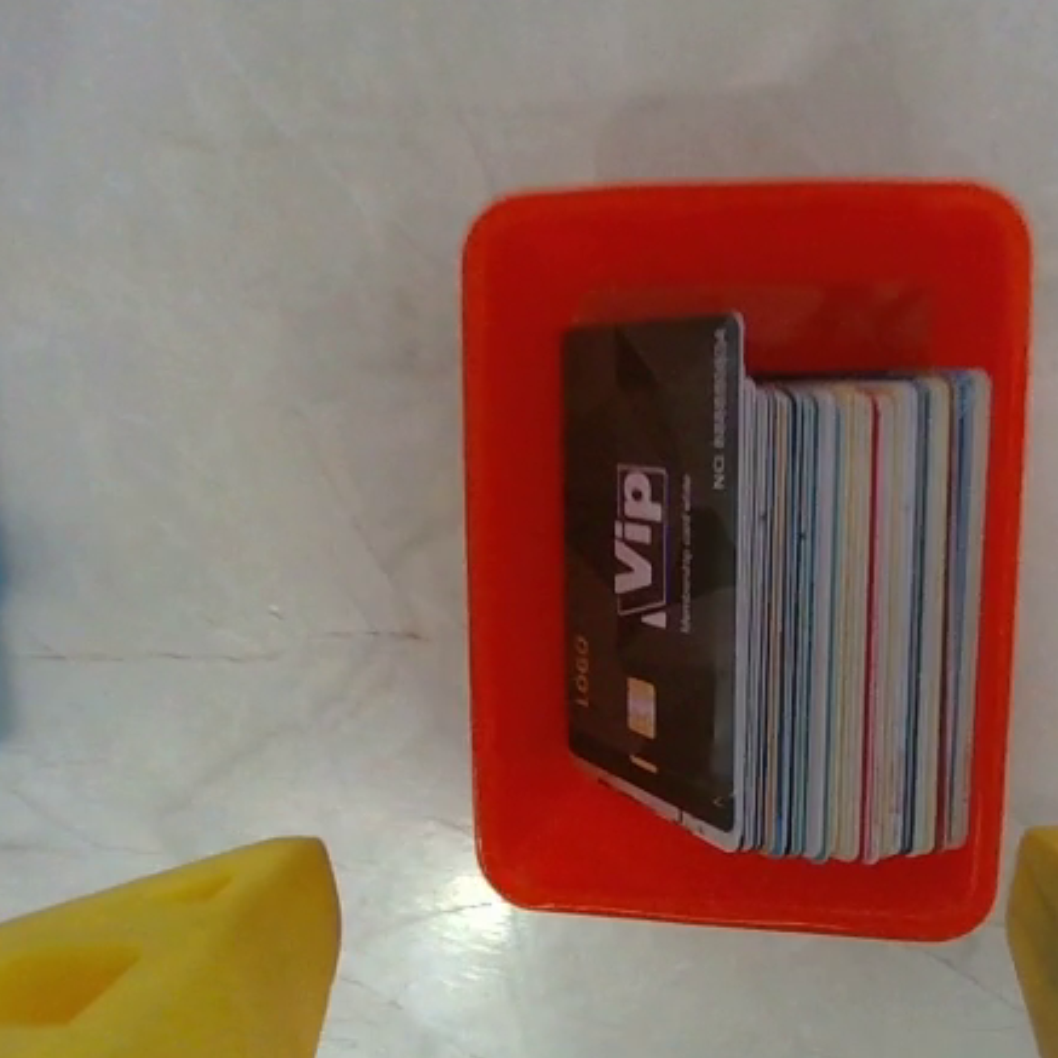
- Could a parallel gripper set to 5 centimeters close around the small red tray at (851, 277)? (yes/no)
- no
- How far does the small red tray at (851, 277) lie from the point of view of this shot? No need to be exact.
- 16 centimeters
